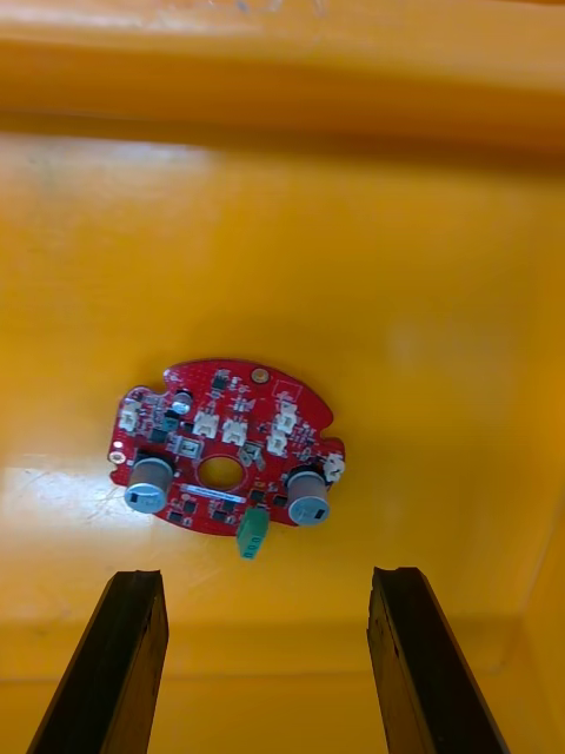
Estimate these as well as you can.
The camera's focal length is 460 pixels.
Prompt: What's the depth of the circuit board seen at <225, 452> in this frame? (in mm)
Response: 184 mm

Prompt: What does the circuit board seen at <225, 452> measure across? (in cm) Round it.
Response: 9 cm

